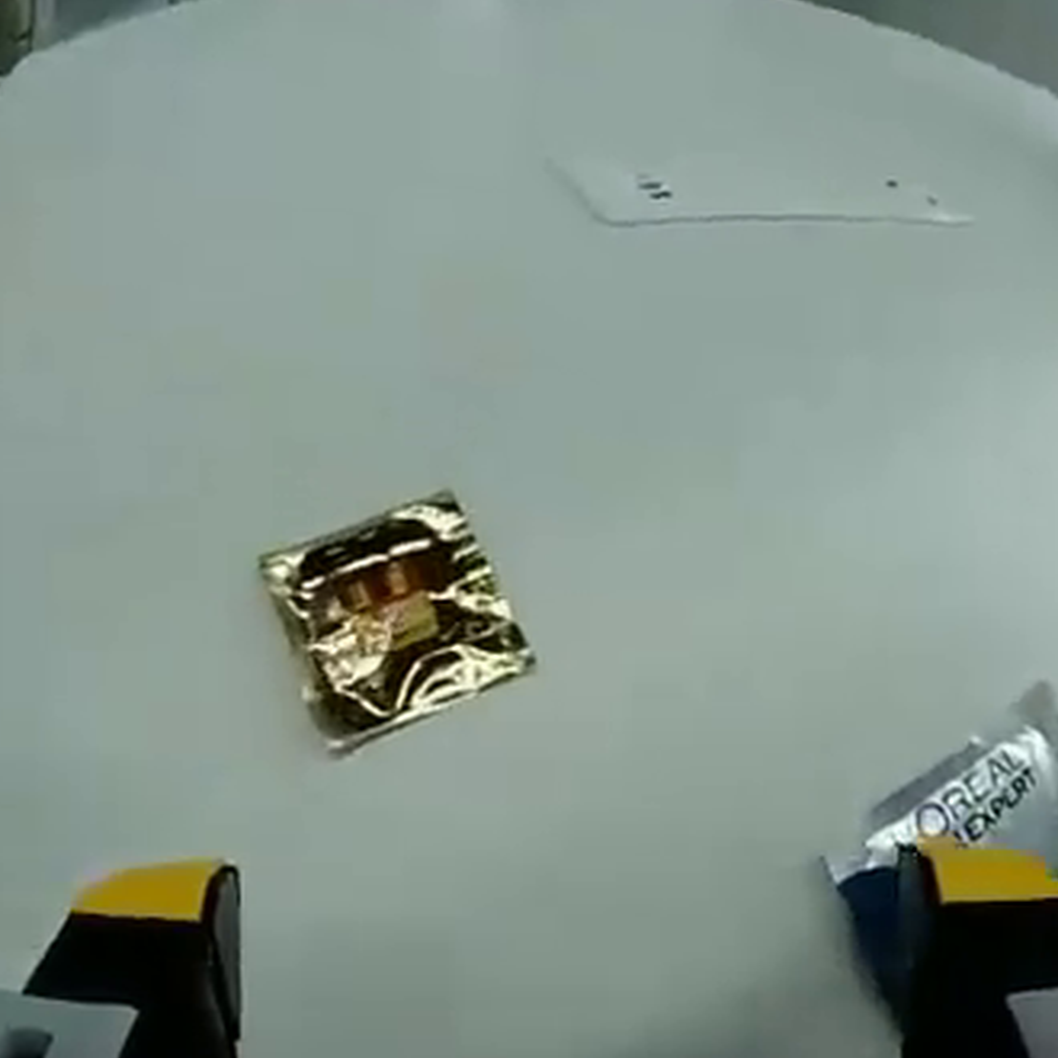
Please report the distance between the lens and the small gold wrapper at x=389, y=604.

approximately 0.188 m

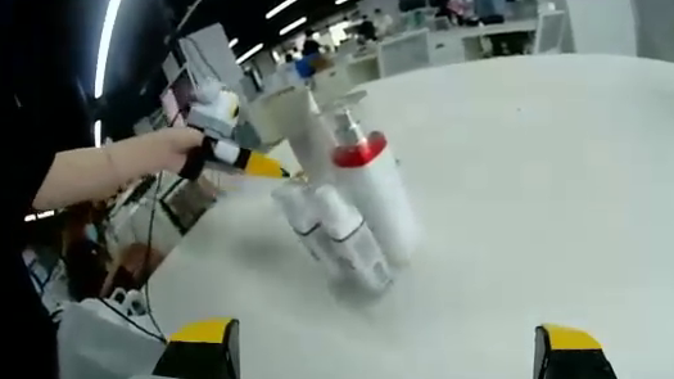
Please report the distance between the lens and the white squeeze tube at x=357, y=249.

approximately 0.206 m

